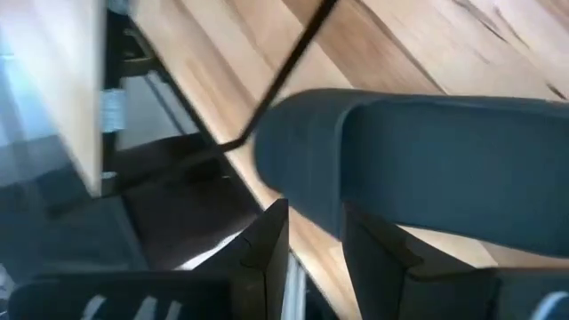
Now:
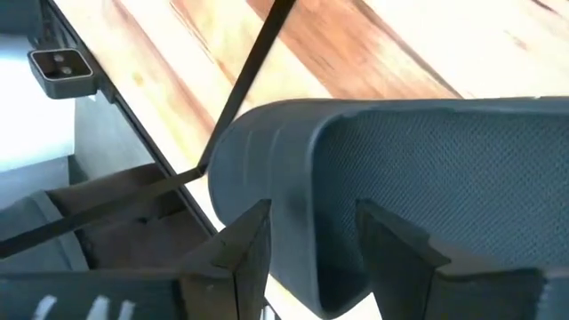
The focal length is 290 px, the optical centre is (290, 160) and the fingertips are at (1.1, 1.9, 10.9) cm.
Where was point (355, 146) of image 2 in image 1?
[371, 129]
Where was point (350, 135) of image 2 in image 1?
[368, 120]
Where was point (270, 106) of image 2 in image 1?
[305, 94]
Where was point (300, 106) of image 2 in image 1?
[330, 96]
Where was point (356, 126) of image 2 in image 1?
[373, 113]
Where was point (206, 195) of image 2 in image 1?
[247, 161]
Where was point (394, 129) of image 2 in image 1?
[401, 117]
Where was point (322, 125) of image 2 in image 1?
[346, 112]
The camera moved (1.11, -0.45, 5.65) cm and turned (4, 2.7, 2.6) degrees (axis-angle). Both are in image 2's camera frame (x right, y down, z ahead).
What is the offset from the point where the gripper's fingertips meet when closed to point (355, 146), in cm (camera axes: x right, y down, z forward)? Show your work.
Same point in image 1: (371, 129)
Lens distortion: small
With the camera's turn undone = (371, 129) rotated by (-4, -2.7, -2.6) degrees = (355, 146)
Disparity in x = 355 - 355 = 0 px, too small to triangulate
Depth ≈ 14.2 cm
Right of the camera = (x - centre x) · depth / focal length = (355 - 290) · 14.2 / 290 = 3.2 cm
Down from the camera = (y - centre y) · depth / focal length = (146 - 160) · 14.2 / 290 = -0.7 cm
From the fingertips = (right, down, depth) - fingertips = (3.2, -0.7, 14.2) - (1.1, 1.9, 10.9) = (2.1, -2.6, 3.3) cm
Between the fingers? no
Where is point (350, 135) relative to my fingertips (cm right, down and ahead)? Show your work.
Same point in image 1: (368, 120)
Lens distortion: small
With the camera's turn undone = (368, 120) rotated by (-4, -2.7, -2.6) degrees = (352, 138)
Disparity in y = 138 - 135 = 3 px, too small to triangulate
Depth ≈ 14.2 cm
Right of the camera = (x - centre x) · depth / focal length = (350 - 290) · 14.2 / 290 = 2.9 cm
Down from the camera = (y - centre y) · depth / focal length = (135 - 160) · 14.2 / 290 = -1.2 cm
From the fingertips = (right, down, depth) - fingertips = (2.9, -1.2, 14.2) - (1.1, 1.9, 10.9) = (1.8, -3.1, 3.3) cm
Between the fingers? no
